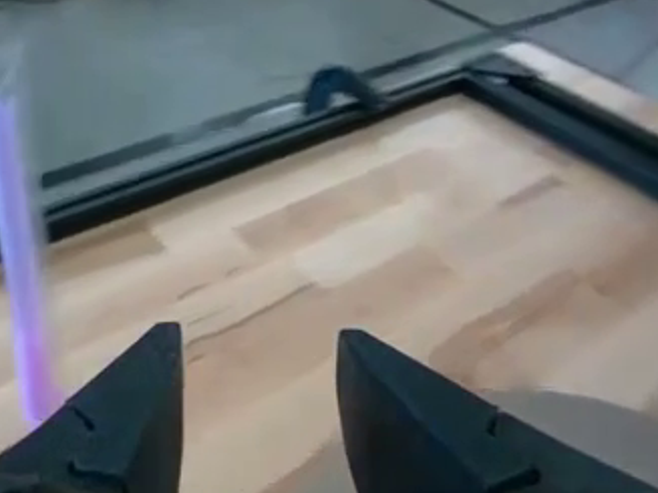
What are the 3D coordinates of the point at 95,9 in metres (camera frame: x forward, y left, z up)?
(2.751, 1.033, 1.059)

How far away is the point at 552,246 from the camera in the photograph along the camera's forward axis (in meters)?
0.545

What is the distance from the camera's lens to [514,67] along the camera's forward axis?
29.02 inches

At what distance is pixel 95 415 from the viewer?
0.069 m

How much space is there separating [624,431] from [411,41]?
2.786m

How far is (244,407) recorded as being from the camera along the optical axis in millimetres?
374

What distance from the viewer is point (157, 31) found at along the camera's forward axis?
105.65 inches

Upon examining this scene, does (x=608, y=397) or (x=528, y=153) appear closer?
(x=608, y=397)

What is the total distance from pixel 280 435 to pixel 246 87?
2.219 m

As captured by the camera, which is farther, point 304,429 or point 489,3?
point 489,3

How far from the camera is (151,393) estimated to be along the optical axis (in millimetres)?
77

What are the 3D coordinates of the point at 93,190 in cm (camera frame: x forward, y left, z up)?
(46.3, 17.5, 4.2)

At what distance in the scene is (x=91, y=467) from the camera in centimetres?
5.9

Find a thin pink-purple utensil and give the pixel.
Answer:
(13,236)

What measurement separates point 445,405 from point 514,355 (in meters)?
0.387

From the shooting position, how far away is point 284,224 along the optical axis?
504mm

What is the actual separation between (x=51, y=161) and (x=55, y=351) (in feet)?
5.540

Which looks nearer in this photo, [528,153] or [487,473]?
[487,473]
